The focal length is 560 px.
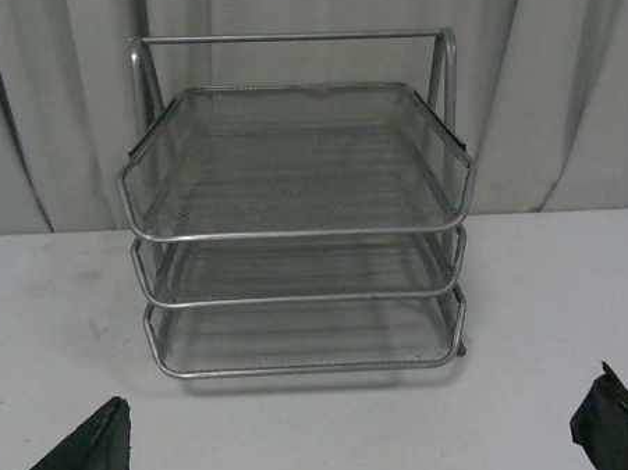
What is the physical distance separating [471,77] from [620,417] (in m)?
0.642

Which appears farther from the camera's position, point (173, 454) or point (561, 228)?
point (561, 228)

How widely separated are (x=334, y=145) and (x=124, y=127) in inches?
10.13

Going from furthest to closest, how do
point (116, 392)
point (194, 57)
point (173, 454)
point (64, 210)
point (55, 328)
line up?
point (64, 210), point (194, 57), point (55, 328), point (116, 392), point (173, 454)

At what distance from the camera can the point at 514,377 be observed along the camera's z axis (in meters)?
0.492

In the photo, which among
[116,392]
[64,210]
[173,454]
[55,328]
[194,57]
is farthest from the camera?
[64,210]

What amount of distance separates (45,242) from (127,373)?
0.328 m

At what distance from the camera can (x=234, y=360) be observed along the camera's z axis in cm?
51.0

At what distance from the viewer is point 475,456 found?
0.410 m

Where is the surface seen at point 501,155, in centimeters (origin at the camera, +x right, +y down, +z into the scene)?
(24.1, -10.2, 73.2)

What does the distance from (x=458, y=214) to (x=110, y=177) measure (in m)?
0.471

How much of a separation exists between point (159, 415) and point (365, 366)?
6.99 inches

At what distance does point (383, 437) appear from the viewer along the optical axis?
0.427 m

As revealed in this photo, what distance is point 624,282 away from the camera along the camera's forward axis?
24.78 inches

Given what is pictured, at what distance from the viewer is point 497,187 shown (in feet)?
2.484

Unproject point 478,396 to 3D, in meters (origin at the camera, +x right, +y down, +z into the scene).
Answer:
(0.140, 0.139, 0.469)

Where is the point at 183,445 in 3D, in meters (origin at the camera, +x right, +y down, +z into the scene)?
(-0.102, 0.165, 0.418)

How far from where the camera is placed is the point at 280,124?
689 millimetres

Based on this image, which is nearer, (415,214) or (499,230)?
(415,214)

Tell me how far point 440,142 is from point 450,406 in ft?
0.796

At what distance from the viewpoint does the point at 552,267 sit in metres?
0.659

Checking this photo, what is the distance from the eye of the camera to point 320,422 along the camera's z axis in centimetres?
44.2
